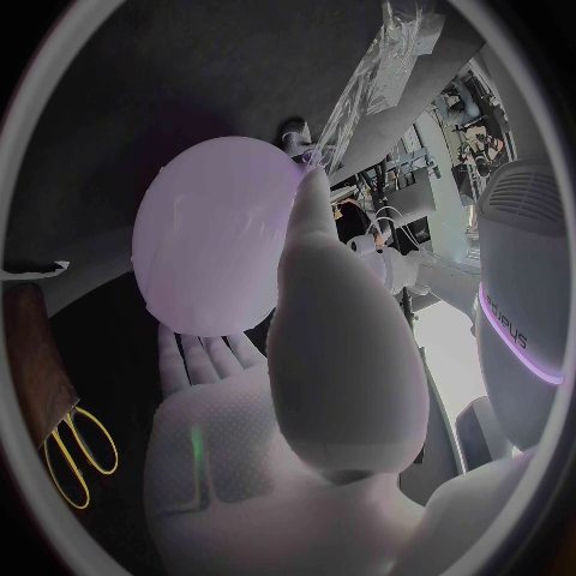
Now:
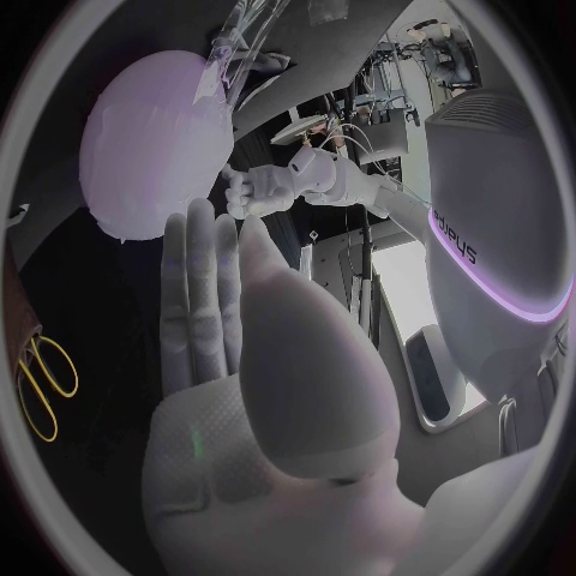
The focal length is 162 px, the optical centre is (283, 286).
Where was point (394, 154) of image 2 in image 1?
[421, 214]
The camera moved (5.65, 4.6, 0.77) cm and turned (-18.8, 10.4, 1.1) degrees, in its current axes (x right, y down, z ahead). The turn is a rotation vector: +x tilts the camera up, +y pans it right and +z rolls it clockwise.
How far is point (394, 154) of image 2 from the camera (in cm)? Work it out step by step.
Same point in image 1: (421, 214)
Lens distortion: too large to triangulate
Depth by eye ≈ 100.3 cm
